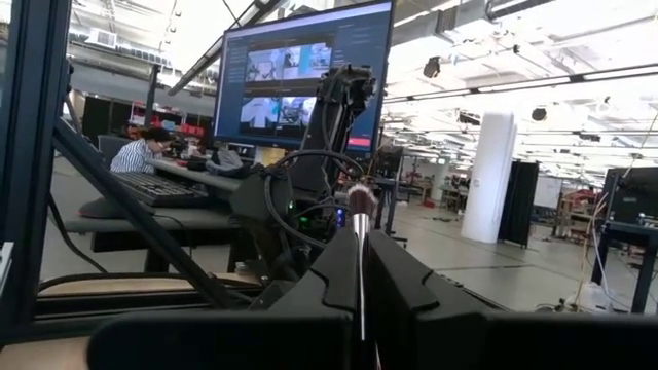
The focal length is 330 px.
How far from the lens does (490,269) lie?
412.7cm

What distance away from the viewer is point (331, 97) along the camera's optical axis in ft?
1.621

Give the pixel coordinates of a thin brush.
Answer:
(360,220)

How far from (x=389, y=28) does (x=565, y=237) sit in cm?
579.5

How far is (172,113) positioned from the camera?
4934 millimetres

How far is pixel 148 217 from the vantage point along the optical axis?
0.389m

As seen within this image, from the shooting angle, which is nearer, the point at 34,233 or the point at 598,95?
the point at 34,233

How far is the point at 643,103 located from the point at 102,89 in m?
7.530

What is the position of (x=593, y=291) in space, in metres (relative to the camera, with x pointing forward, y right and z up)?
(2.908, 2.324, -0.925)

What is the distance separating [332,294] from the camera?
64mm

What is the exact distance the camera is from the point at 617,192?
289.9cm

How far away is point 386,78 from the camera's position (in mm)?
865

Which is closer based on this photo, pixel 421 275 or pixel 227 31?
pixel 421 275

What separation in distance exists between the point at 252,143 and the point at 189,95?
4.384 metres

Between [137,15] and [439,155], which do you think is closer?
[137,15]

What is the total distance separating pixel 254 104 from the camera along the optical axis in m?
1.136

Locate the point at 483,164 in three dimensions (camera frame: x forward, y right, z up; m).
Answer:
(5.358, 2.487, 0.339)

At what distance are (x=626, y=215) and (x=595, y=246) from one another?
0.348 meters
